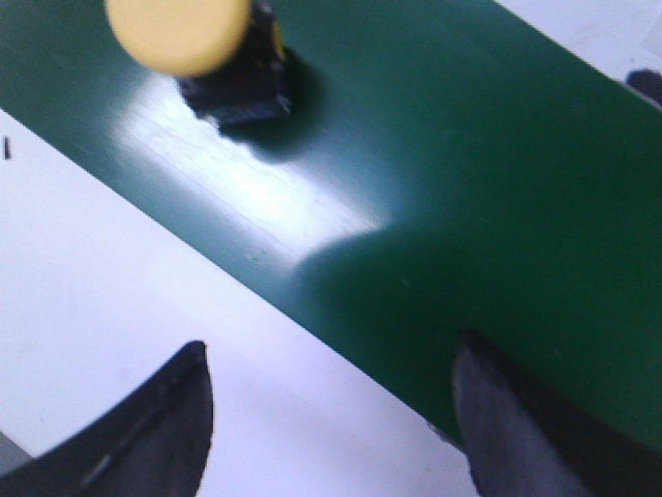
Input: sideways + vertical offset from gripper axis to the yellow cap
[centimetres] Answer in JSON. Count right and up as positive.
Output: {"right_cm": -4.2, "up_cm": 7.3}
Input: How far ahead, along the approach direction, is the yellow cap from the gripper fingers? [centimetres] Answer in JSON.
Output: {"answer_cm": 4.4}
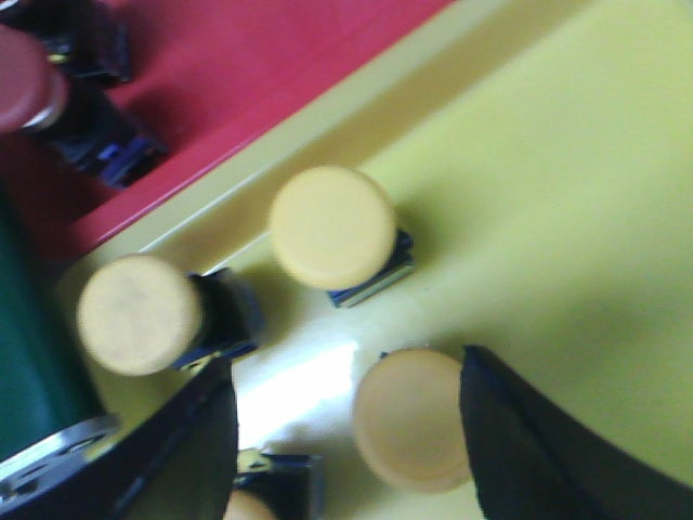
Input: sideways + vertical offset from gripper axis to the yellow cap @ (332,222)
[centimetres] Answer in JSON. Count right and up as positive.
Output: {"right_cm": -0.6, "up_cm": 2.2}
Input: How far ahead, along the approach direction, is the red tray @ (224,67) from the gripper fingers? [centimetres] Answer in JSON.
Output: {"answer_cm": 17.9}
